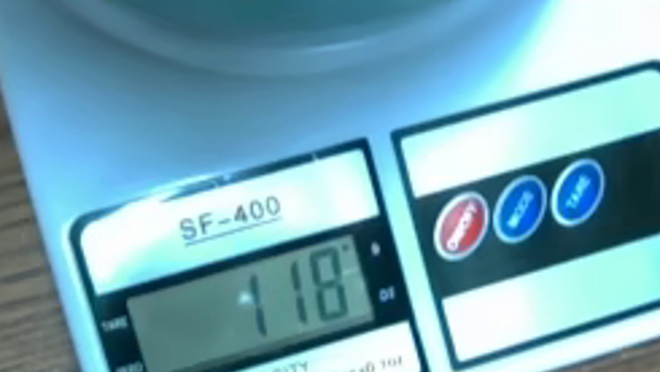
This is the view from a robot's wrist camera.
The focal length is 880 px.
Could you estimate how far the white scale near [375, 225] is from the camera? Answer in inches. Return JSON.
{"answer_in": 7.7}
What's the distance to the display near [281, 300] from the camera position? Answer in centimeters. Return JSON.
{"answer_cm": 19.5}
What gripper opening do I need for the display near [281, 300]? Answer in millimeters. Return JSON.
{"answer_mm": 20}
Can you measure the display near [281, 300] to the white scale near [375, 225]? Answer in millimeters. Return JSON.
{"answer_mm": 27}
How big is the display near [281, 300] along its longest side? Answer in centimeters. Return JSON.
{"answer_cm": 5.2}
